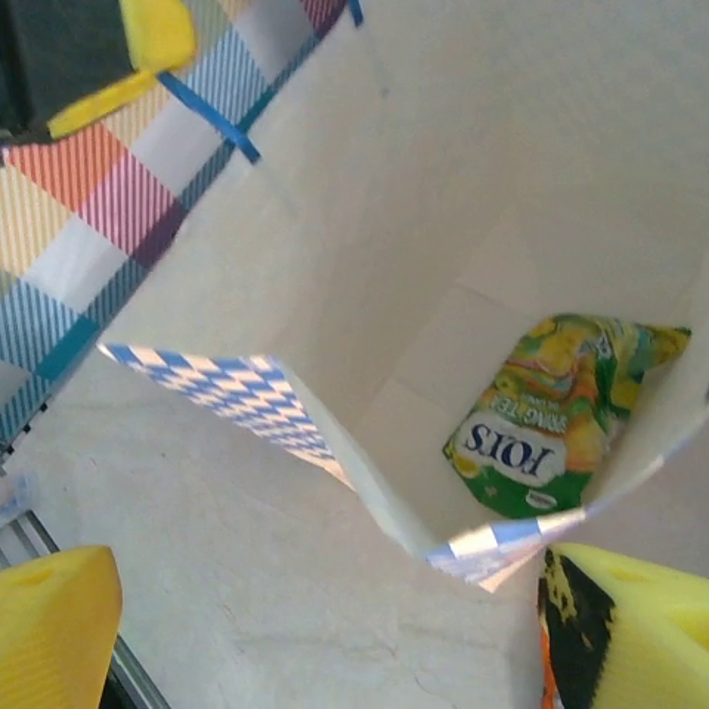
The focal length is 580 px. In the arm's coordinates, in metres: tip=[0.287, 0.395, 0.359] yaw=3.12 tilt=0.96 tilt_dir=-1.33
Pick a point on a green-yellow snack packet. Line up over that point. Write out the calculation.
Green-yellow snack packet: at (560, 415)
Where the gripper would land: (506, 619)
Error right in the picture ≈ 0.053 m
Error up in the picture ≈ 0.113 m
Picture right, in the arm's axes = (cos(yaw), sin(yaw)) = (cos(3.12), sin(3.12)) = (-1.000, 0.022)
Picture up, in the arm's axes = (-sin(yaw), cos(yaw)) = (-0.022, -1.000)
Move = error right × picture right + error up × picture up = 0.053 × (-1.000, 0.022) + 0.113 × (-0.022, -1.000) = (-0.055, -0.112) m
New position = tip + move = (0.287, 0.395) + (-0.055, -0.112) = (0.232, 0.283) m
Length of the move = √((-0.055)² + (-0.112)²) = 0.125 m
Lined up to begin with (within 0.02 m)? 0.125 ≥ 0.02, so no
